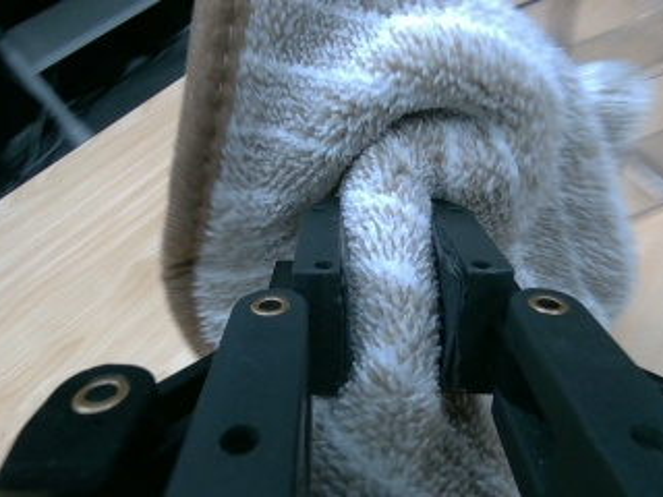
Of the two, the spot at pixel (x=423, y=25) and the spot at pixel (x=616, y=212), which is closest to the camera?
The spot at pixel (x=423, y=25)
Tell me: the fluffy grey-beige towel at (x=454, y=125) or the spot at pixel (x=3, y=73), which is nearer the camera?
The fluffy grey-beige towel at (x=454, y=125)
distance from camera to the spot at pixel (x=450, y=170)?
4.1 in
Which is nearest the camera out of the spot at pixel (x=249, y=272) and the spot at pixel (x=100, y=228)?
The spot at pixel (x=249, y=272)
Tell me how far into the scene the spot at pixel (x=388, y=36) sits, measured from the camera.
3.9 in
